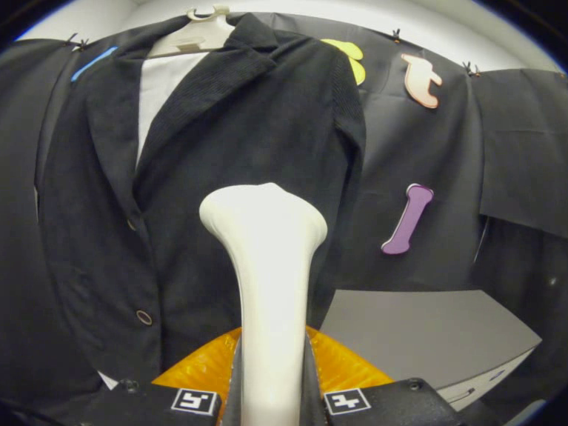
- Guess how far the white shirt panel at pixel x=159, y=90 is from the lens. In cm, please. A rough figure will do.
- Maybe 20 centimeters.
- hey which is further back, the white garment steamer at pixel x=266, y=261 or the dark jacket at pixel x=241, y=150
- The dark jacket, by depth.
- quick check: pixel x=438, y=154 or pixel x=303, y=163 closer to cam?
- Pixel x=303, y=163, by the look of it.
